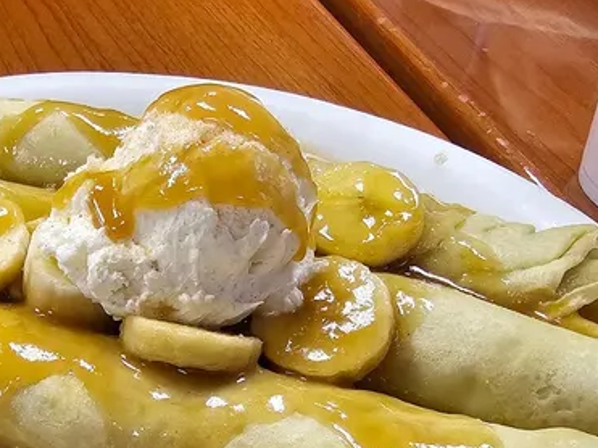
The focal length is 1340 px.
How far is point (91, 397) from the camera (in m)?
0.340
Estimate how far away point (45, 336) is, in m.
0.350
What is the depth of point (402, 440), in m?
0.329
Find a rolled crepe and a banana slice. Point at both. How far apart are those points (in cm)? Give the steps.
Rolled crepe: at (210, 431), depth ~ 33.4 cm
Banana slice: at (332, 324), depth ~ 35.3 cm
Gap across the image ~ 4.2 cm
Depth gap = 35.3 - 33.4 = 1.9 cm
Distance = sqrt(gap across the image**2 + depth gap**2) = sqrt(4.2**2 + 1.9**2) = 4.6 cm
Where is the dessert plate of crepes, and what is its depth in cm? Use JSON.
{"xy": [218, 405], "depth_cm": 33.7}
